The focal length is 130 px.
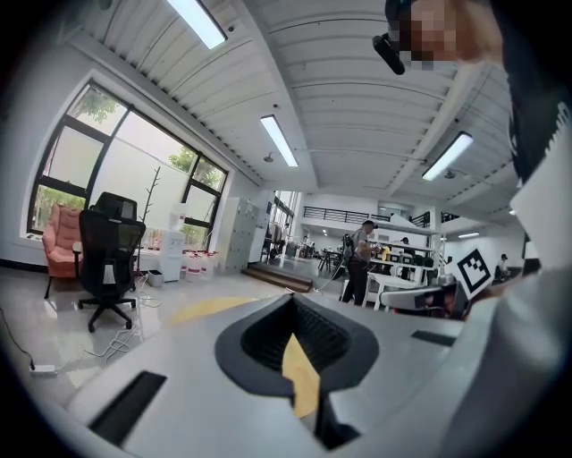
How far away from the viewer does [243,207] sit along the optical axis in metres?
3.231

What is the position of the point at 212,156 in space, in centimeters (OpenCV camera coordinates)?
(-179.7, -167.9, 270.9)

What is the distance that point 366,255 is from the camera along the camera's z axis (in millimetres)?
2123

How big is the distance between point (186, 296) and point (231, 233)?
167.1 centimetres

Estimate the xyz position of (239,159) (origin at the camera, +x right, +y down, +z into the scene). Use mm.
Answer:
(-1300, -1833, 3258)

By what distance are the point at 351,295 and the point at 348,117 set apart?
297.3 cm

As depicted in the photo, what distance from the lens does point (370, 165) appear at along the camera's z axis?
2.444 meters

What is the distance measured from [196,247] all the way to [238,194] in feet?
5.883

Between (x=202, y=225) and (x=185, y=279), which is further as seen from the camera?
(x=202, y=225)

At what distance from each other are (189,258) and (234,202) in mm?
1608

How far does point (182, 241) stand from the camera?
6.391 feet

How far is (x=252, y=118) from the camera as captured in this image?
1863 millimetres

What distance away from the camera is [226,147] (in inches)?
108.31

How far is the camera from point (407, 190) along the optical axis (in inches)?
110.15

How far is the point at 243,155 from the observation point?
10.046 ft

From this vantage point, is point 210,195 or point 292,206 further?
point 292,206

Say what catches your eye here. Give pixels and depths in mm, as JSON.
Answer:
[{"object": "table", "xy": [210, 309], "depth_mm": 491}]
